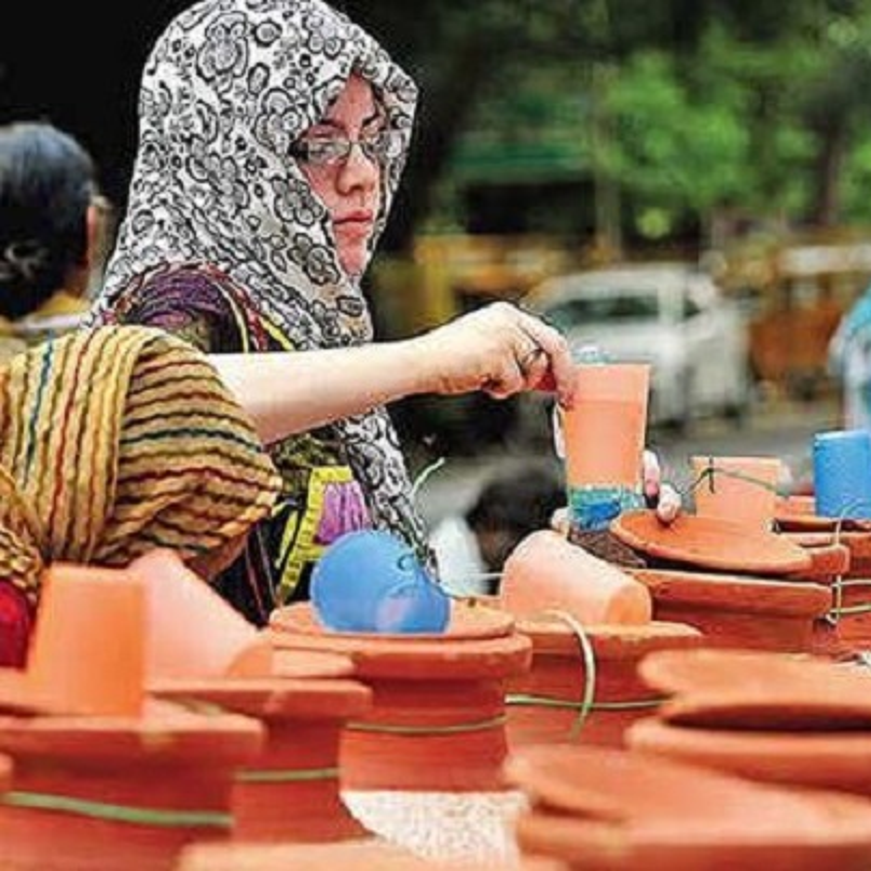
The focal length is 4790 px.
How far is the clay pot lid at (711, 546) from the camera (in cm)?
495.1
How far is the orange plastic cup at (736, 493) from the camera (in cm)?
552.0
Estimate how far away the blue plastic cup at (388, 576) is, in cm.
421.2
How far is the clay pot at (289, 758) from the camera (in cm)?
380.1
